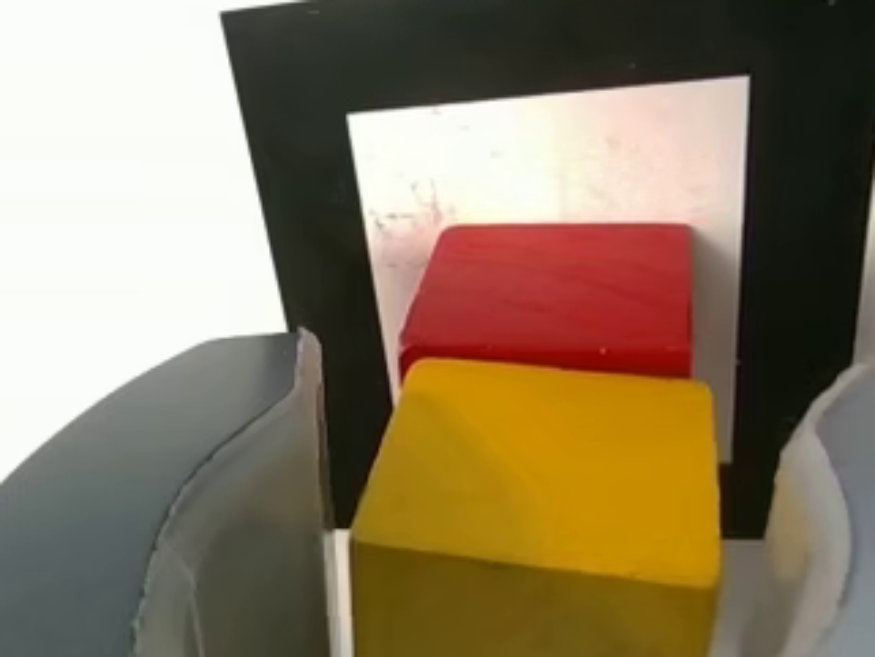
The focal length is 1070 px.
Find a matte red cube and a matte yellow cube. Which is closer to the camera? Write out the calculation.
Matte red cube: pixel (522, 293), depth ≈ 15.8 cm
Matte yellow cube: pixel (535, 538), depth ≈ 11.7 cm
Depths: 11.7 < 15.8
Closer: matte yellow cube
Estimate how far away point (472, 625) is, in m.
0.119
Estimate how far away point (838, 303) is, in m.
0.171
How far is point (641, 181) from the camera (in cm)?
16.8
